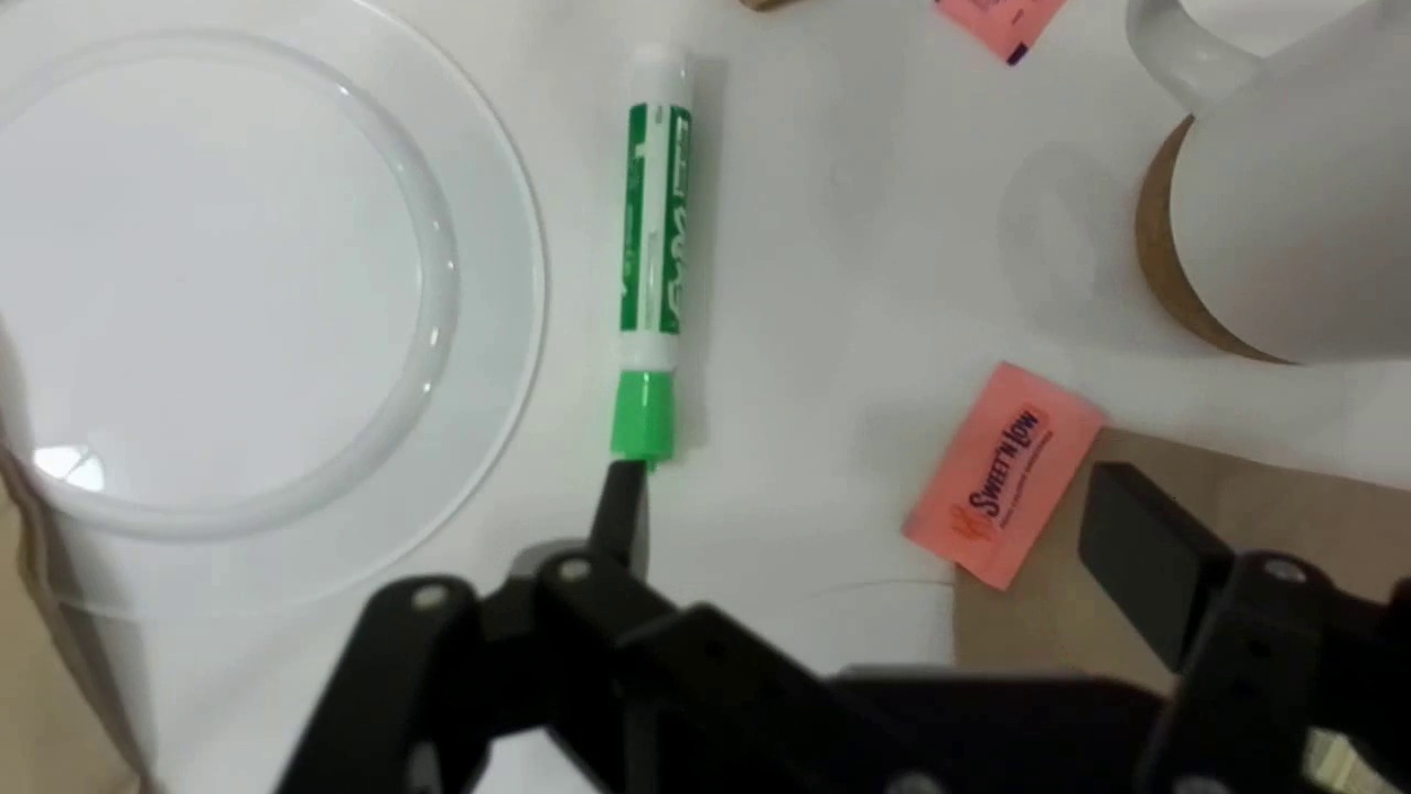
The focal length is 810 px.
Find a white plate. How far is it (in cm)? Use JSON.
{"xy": [271, 257], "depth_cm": 22.0}
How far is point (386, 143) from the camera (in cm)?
22.4
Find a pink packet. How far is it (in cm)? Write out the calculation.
Location: (1021, 442)
Opposite edges: (953, 562), (1055, 385)
Size in the image = sqrt((1055 - 953)^2 + (562 - 385)^2) = 204 px
True size ≈ 6.2 cm
Distance from the camera = focal length * true size / size in the image = 810 * 6.2 / 204 = 24.6 cm
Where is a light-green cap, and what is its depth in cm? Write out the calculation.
Location: (644, 417)
Opposite edges: (614, 417), (674, 417)
Size in the image = 674 - 614 = 60 px
True size ≈ 1.6 cm
Distance from the camera = focal length * true size / size in the image = 810 * 1.6 / 60 = 21.6 cm
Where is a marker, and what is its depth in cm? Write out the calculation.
Location: (658, 117)
Opposite edges: (622, 252), (685, 256)
Size in the image = sqrt((685 - 622)^2 + (256 - 252)^2) = 63 px
True size ≈ 1.7 cm
Distance from the camera = focal length * true size / size in the image = 810 * 1.7 / 63 = 21.9 cm
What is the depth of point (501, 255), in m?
0.23
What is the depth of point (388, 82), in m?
0.23
